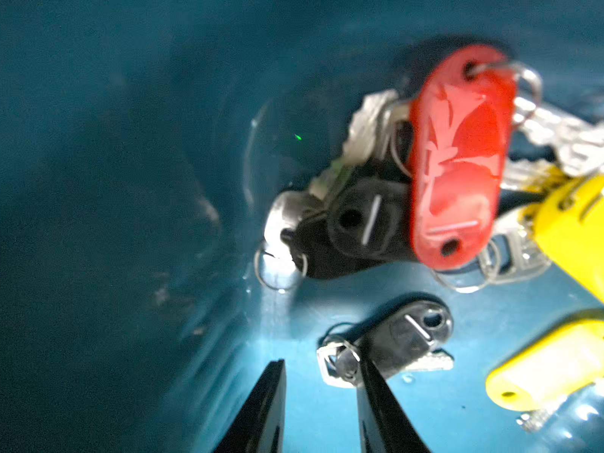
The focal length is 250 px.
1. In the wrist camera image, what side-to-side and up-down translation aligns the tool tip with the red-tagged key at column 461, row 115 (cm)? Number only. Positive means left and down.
(-2.7, -8.4)
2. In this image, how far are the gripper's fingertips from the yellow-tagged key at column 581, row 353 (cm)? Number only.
8.7
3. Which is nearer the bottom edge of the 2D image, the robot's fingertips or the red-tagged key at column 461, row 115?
the robot's fingertips
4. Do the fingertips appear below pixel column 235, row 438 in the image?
no
